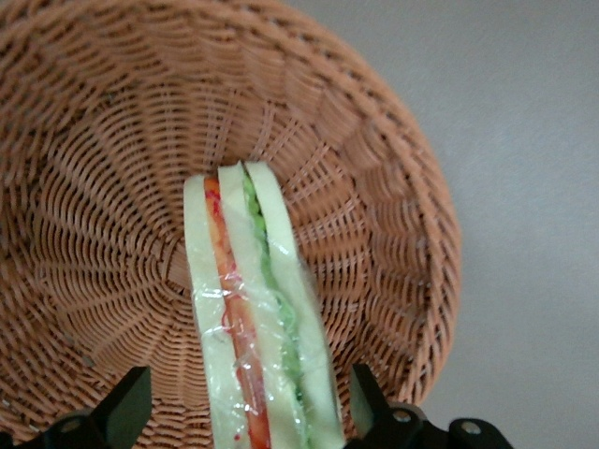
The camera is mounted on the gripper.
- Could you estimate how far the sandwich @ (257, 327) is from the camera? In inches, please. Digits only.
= 5.7
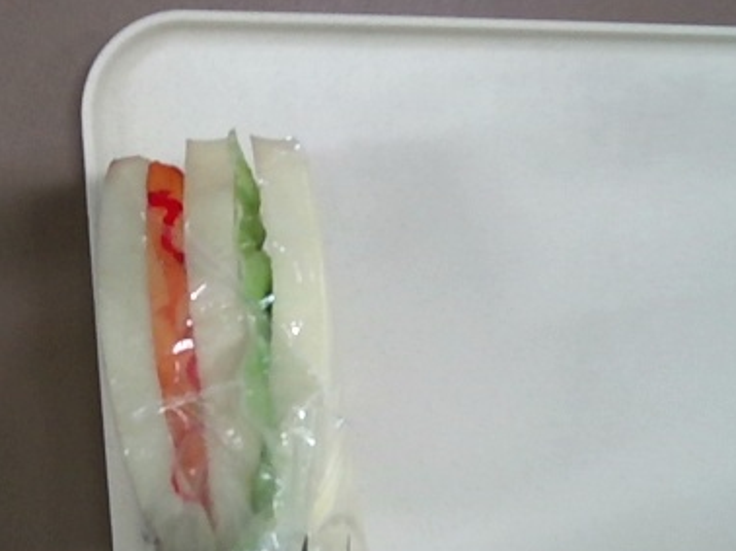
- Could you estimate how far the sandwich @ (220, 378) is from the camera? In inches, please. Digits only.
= 5.3
